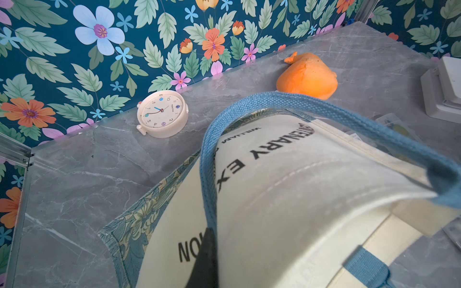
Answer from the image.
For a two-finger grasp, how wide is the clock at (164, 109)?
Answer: 13.1 centimetres
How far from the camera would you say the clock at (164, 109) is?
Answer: 42.1 centimetres
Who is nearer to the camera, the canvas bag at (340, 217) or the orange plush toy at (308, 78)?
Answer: the canvas bag
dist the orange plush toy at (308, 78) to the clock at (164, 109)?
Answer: 35.0 centimetres
